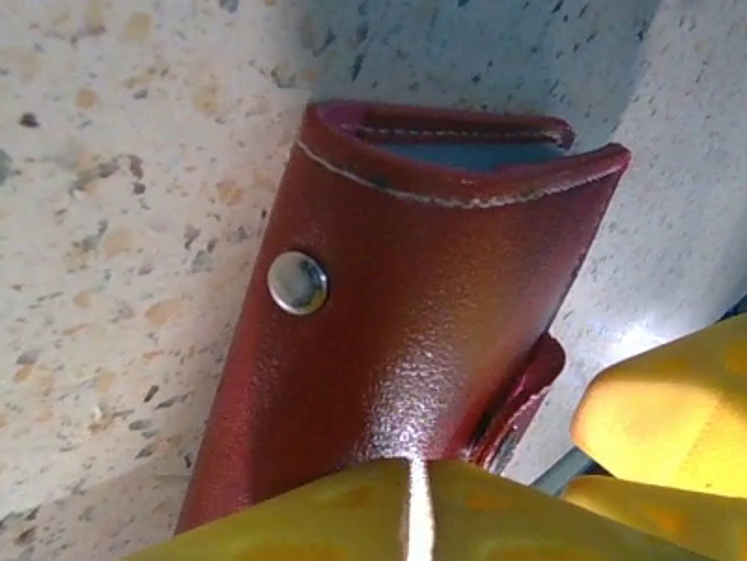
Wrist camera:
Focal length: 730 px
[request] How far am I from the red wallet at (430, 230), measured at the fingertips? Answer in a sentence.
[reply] The gap between the jaw tips and the red wallet at (430, 230) is about 40 mm.
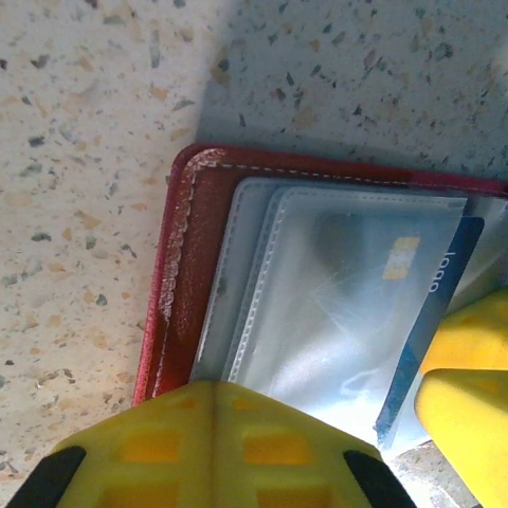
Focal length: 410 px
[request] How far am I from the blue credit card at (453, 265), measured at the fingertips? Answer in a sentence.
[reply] The gap between the jaw tips and the blue credit card at (453, 265) is about 72 mm.
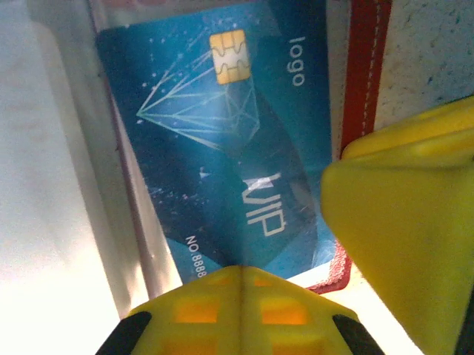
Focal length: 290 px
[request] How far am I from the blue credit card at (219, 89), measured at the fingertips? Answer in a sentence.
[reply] The gap between the jaw tips and the blue credit card at (219, 89) is about 61 mm.
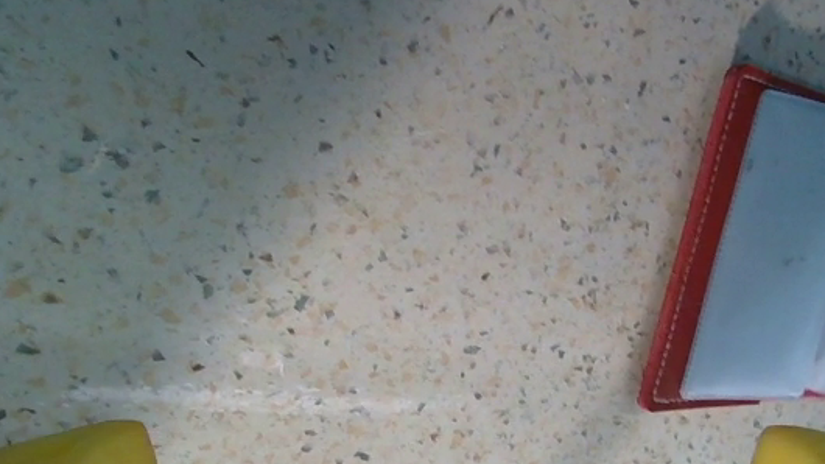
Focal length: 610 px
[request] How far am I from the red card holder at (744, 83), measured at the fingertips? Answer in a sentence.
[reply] The gap between the jaw tips and the red card holder at (744, 83) is about 134 mm.
